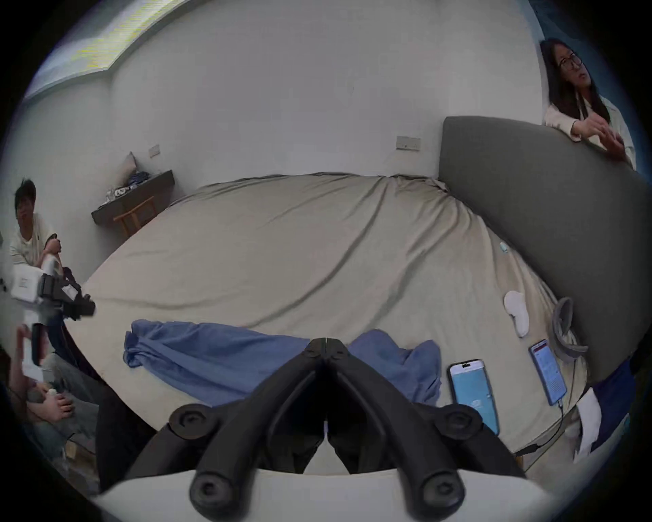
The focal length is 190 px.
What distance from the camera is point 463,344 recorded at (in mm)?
297

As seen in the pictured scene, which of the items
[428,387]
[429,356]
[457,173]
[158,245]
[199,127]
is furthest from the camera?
[199,127]

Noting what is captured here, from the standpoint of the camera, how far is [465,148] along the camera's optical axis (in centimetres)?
76.6

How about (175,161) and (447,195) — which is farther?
(175,161)

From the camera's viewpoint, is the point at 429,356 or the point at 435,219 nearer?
the point at 429,356

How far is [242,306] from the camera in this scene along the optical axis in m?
0.405

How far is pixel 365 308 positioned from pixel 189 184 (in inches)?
72.71

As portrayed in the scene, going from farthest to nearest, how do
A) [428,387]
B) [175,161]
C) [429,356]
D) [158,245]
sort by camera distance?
[175,161] > [158,245] > [429,356] > [428,387]

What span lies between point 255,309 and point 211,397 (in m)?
0.210

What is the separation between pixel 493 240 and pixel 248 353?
0.864m

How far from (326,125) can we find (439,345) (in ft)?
4.409

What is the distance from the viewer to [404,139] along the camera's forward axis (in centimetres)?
109.2

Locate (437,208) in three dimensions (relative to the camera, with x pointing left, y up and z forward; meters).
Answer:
(-0.522, 0.250, 0.790)

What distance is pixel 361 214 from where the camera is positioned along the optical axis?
737 millimetres

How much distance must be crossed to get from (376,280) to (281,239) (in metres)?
0.336

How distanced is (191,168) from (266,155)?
737 millimetres

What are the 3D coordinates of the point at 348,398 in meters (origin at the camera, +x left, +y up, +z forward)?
(-0.009, -0.056, 0.067)

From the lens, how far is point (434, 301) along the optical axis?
38.8 centimetres

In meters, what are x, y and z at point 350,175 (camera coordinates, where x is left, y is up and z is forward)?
(-0.175, 0.605, 1.264)

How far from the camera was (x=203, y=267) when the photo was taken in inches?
20.39

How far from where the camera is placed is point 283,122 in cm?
108.9

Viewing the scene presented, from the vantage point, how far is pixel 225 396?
22.7cm

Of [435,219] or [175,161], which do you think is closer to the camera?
[435,219]
